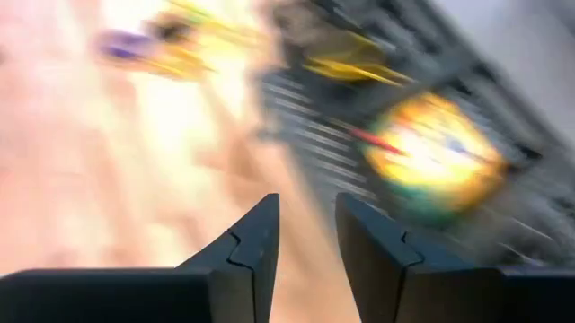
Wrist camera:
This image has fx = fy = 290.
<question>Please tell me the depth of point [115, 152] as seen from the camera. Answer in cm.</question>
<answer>About 36.3 centimetres</answer>
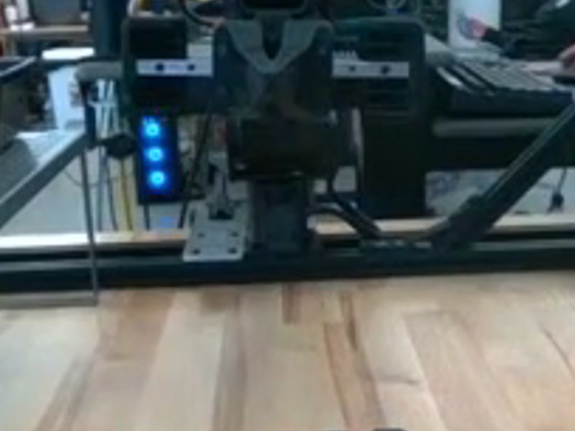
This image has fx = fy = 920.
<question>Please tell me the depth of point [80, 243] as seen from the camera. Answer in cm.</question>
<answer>About 80.7 centimetres</answer>
